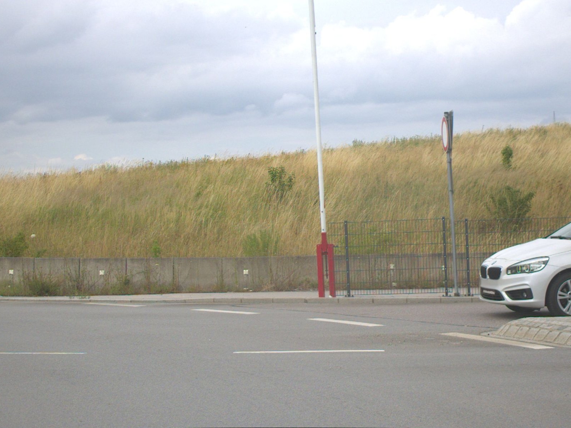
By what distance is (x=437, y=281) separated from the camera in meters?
24.9

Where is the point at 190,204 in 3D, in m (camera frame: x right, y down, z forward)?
(-2.44, -0.24, 31.47)

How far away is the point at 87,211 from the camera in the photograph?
3233 cm

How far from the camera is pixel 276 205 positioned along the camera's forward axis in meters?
30.5

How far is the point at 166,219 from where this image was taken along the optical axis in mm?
30731

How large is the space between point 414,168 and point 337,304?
57.4ft

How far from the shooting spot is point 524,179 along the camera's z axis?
107 feet

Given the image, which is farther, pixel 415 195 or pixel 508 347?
pixel 415 195

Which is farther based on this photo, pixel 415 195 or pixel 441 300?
pixel 415 195

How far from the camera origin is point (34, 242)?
27704 millimetres

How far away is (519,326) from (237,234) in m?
14.3

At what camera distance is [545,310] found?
1578cm

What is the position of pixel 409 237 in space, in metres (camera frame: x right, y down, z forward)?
(2.99, 0.57, 29.61)

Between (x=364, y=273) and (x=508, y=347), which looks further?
(x=364, y=273)

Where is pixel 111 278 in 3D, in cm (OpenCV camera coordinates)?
(-365, 135, 2558)

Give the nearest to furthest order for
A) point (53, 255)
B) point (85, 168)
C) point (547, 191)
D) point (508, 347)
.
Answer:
point (508, 347)
point (53, 255)
point (547, 191)
point (85, 168)

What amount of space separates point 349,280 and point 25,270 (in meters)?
6.92

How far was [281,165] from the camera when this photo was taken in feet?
129

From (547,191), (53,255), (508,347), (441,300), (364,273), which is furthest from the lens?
(547,191)

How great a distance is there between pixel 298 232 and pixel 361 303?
9065 mm

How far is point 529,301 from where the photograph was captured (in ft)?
51.9

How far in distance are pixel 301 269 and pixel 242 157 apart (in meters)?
15.5

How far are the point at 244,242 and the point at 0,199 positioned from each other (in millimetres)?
8457
